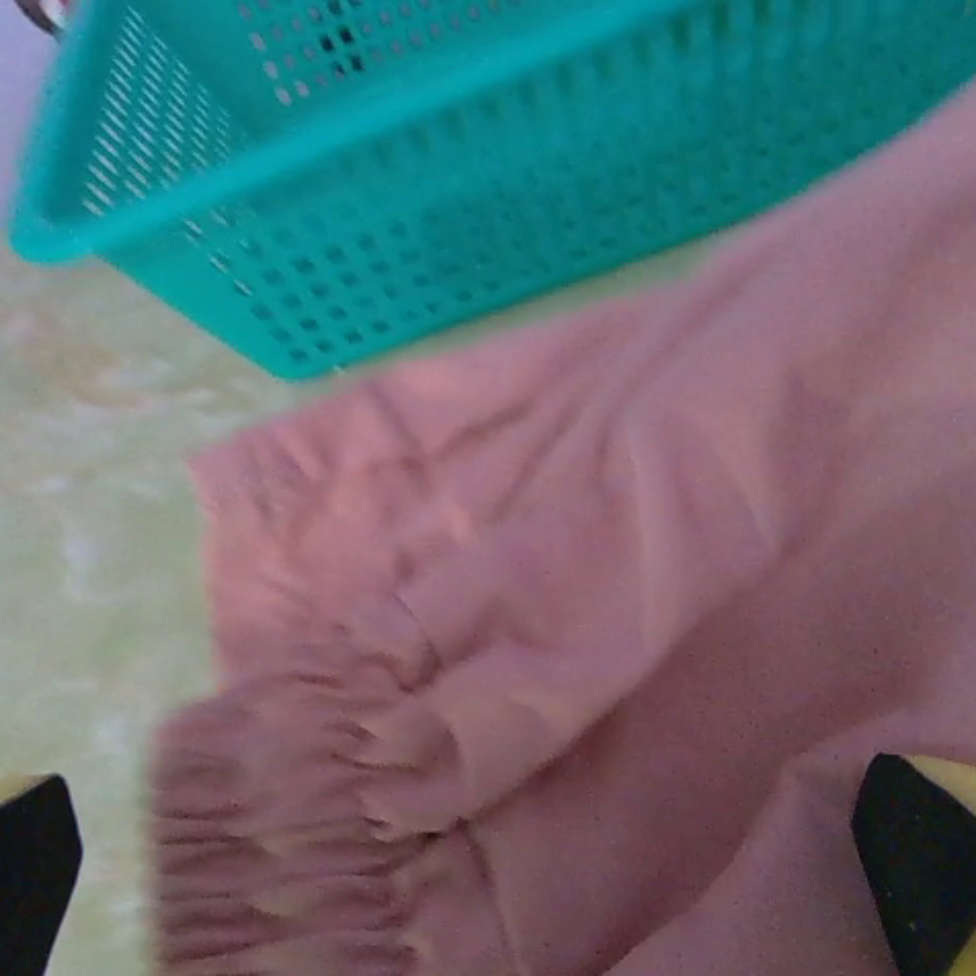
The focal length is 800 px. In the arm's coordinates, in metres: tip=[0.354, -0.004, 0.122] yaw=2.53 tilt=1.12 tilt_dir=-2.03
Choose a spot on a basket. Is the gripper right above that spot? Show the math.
Basket: pixel (339, 179)
Where the gripper would land: (620, 946)
Error right in the picture ≈ -0.037 m
Error up in the picture ≈ 0.176 m
Picture right, in the arm's axes = (cos(yaw), sin(yaw)) = (cos(2.53), sin(2.53)) = (-0.819, 0.574)
Picture up, in the arm's axes = (-sin(yaw), cos(yaw)) = (-0.574, -0.819)
Move = error right × picture right + error up × picture up = -0.037 × (-0.819, 0.574) + 0.176 × (-0.574, -0.819) = (-0.071, -0.165) m
New position = tip + move = (0.354, -0.004) + (-0.071, -0.165) = (0.283, -0.169) m
Distance to move = √((-0.071)² + (-0.165)²) = 0.180 m
Lined up (within 0.02 m)? 0.180 ≥ 0.02, so no
